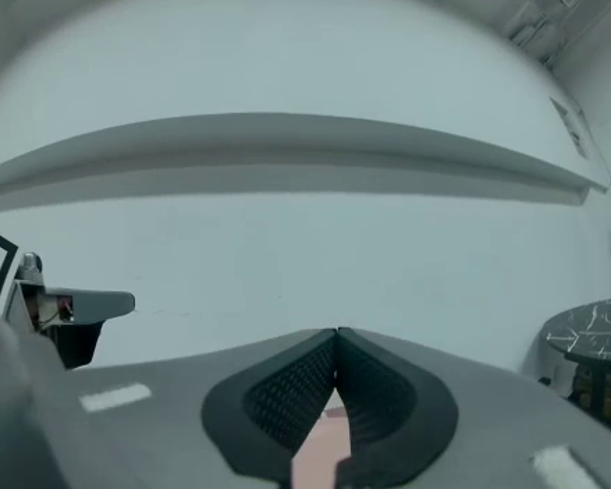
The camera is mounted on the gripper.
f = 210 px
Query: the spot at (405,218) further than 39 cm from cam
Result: yes
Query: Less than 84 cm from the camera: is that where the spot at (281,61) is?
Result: yes
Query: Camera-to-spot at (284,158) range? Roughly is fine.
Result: around 64 cm
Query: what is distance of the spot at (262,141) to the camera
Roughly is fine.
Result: around 60 cm
